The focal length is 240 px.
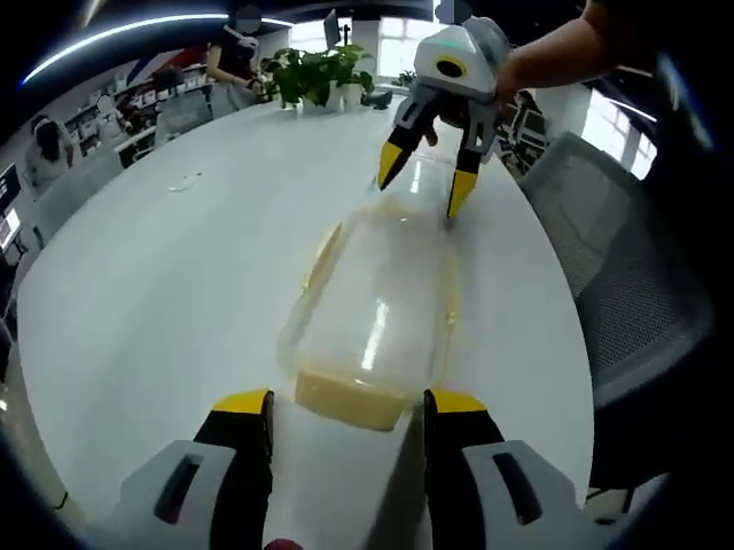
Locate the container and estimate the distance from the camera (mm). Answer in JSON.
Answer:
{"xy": [374, 311], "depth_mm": 176}

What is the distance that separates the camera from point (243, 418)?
0.252 ft

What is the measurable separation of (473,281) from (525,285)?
0.063 metres

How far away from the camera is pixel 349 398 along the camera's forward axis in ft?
0.423

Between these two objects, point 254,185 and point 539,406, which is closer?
point 539,406

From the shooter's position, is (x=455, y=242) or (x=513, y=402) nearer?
(x=513, y=402)

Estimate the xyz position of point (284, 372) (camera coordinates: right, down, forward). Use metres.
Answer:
(-0.048, 0.060, 0.141)

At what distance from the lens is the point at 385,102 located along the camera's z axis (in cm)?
84.6

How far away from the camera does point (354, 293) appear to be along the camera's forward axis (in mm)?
186

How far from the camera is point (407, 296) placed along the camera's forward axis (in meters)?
0.187

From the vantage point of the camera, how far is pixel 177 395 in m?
0.117

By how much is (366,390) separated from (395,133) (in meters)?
0.226

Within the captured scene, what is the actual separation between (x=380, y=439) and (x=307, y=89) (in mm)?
891

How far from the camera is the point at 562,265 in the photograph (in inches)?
10.54

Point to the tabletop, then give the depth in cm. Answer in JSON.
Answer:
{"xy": [173, 287], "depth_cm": 18.0}

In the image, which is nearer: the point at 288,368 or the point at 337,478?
the point at 337,478

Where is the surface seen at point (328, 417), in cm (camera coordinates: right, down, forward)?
(-1.9, 8.1, 12.4)

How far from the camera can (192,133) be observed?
0.696 metres

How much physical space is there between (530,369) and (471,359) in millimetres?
54
